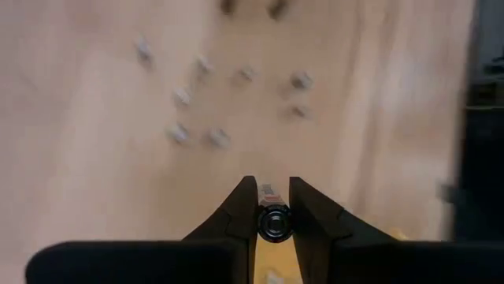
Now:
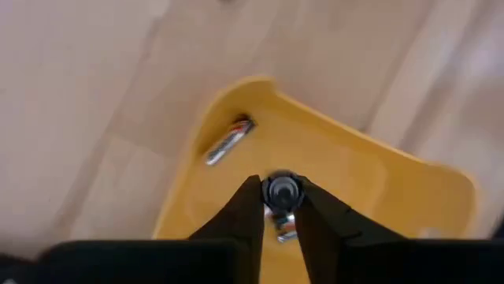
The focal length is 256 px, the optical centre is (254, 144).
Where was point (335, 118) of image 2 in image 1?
hidden
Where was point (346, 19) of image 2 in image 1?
[294, 128]
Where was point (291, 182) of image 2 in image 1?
on the gripper
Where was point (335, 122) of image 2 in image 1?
hidden
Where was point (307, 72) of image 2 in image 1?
[278, 171]
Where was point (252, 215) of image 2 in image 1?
on the gripper
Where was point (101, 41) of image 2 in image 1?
[131, 195]
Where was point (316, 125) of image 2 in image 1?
hidden
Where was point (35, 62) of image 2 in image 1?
[87, 224]
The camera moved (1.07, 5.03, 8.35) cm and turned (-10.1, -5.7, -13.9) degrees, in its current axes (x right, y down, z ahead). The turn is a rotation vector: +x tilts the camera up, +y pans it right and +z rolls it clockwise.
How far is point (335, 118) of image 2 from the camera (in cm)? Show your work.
Same point in image 1: hidden, so can't triangulate
Estimated depth ≈ 23.6 cm
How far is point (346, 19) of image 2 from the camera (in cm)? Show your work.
Same point in image 1: (294, 128)
Lens distortion: small
With the camera's turn undone = (294, 128) rotated by (10.1, 5.7, 13.9) degrees = (330, 95)
Shift in y = 95 - 19 = 76 px
Pixels from centre = 95 - 144 = -49 px
Depth = (focal length · move down - pixels from centre · move ahead) / shift = (256 · 5.03 - (-49) · 8.35) / 76 = (1287.68 - (-409.15)) / 76 = 1696.83 / 76 = 22.3 cm
